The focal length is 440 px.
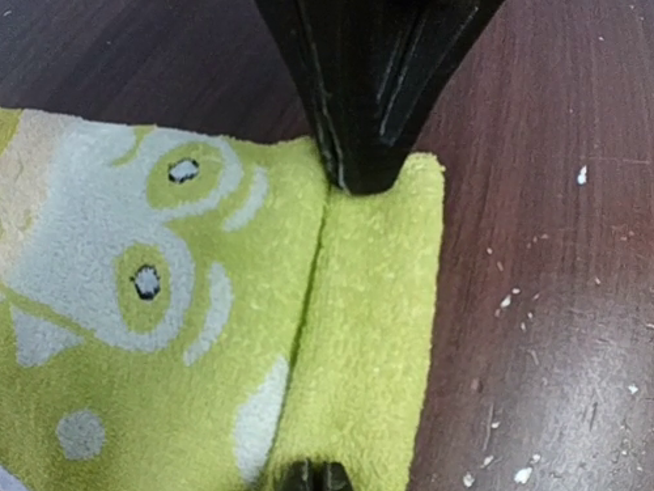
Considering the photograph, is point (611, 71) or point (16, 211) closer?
point (16, 211)

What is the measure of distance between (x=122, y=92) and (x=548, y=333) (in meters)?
0.185

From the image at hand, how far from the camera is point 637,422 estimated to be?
101mm

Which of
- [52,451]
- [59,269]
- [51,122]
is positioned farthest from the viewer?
[51,122]

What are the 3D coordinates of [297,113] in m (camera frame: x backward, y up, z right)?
(-0.156, 0.048, -0.011)

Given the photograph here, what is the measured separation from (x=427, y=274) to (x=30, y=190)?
131 mm

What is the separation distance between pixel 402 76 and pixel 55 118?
13.0 centimetres

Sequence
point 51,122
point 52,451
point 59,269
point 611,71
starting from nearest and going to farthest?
point 52,451 → point 59,269 → point 51,122 → point 611,71

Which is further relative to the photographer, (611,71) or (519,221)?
(611,71)

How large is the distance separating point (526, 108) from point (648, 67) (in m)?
0.095

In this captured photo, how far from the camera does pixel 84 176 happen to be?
12.6 centimetres

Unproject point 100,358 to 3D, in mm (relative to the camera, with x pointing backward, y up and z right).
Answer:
(-101, -29, -59)

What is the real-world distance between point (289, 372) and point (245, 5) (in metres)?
0.177

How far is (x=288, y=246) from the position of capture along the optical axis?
11.0cm

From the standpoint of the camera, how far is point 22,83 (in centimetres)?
17.9

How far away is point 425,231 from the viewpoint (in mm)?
114

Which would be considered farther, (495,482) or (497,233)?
(497,233)

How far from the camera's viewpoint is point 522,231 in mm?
131

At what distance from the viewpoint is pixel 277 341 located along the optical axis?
100 millimetres

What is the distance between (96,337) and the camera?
0.104 meters

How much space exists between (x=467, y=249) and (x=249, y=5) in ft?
0.514

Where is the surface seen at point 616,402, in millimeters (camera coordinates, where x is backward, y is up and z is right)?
(-105, -45, 85)

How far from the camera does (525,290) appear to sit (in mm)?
122
